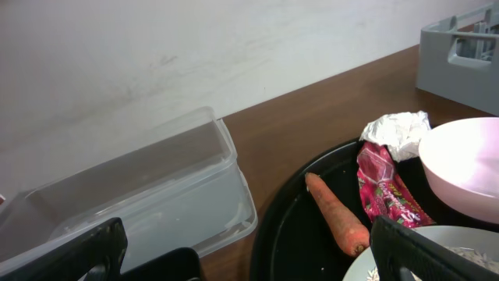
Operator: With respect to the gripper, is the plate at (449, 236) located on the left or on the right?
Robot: Right
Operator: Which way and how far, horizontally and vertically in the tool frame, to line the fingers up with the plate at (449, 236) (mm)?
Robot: Right: 169 mm, down: 94 mm
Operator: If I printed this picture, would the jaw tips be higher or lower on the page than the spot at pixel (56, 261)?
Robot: Higher
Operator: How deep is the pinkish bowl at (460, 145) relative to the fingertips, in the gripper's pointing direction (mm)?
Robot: ~181 mm
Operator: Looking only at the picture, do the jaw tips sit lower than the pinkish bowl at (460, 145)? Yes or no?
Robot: Yes
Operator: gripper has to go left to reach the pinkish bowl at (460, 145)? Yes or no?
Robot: No
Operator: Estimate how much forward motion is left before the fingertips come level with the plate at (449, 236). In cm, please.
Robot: ~8.4 cm
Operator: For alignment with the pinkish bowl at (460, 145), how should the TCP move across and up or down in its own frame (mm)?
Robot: Right: 238 mm, down: 57 mm
